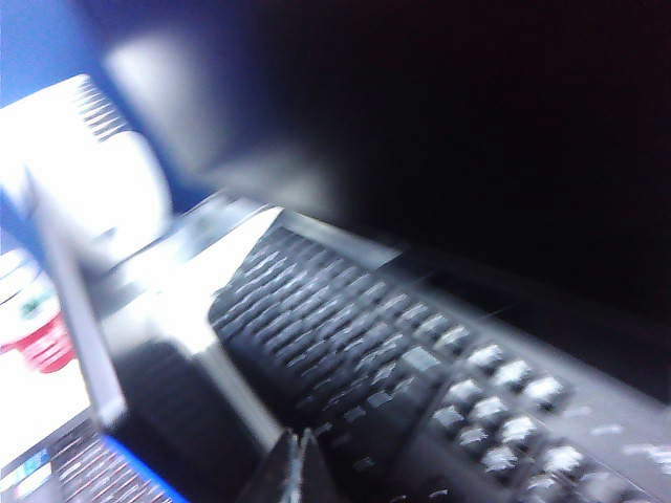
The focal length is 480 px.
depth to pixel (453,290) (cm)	34
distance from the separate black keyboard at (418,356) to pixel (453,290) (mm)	53
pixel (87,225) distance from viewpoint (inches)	24
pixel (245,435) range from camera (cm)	35
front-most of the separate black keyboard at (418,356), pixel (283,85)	pixel (283,85)
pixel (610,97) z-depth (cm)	14
